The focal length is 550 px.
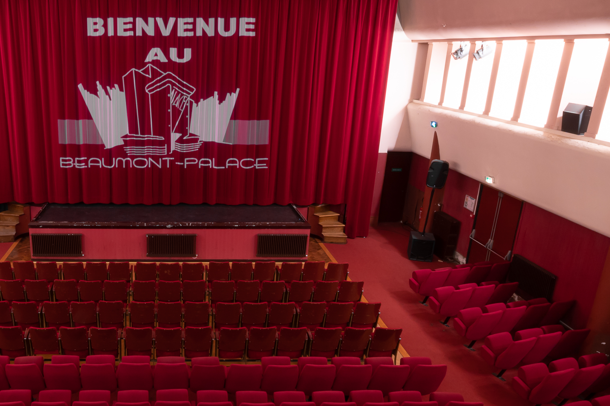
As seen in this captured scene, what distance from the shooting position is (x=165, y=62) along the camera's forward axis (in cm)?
1317

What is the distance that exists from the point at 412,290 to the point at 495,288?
1.79 m

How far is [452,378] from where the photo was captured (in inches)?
367

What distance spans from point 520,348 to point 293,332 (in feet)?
10.9

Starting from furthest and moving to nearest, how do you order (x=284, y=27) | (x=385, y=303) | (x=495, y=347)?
1. (x=284, y=27)
2. (x=385, y=303)
3. (x=495, y=347)

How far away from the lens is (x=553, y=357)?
382 inches

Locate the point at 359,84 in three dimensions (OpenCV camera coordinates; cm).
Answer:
(111, -289, 1464)

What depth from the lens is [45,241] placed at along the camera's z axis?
11.9m

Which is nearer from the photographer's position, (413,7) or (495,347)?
(495,347)

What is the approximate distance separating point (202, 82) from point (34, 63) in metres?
4.12

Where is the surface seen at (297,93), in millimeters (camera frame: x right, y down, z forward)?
(-388, -2677, 14267)

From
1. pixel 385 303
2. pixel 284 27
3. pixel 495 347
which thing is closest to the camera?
pixel 495 347

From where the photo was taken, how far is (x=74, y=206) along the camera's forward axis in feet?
43.9

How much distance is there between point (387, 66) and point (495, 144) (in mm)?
3503

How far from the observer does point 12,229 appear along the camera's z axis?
1305 centimetres

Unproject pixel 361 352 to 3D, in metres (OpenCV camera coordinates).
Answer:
(0.79, 2.40, 9.09)

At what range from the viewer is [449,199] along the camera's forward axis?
49.4ft

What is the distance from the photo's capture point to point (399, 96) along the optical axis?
1588 centimetres

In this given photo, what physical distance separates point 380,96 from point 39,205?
928cm

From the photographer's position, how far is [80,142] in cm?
1300

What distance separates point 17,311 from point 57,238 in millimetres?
4101

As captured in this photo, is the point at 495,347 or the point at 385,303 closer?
the point at 495,347

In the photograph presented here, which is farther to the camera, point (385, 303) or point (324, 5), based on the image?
point (324, 5)
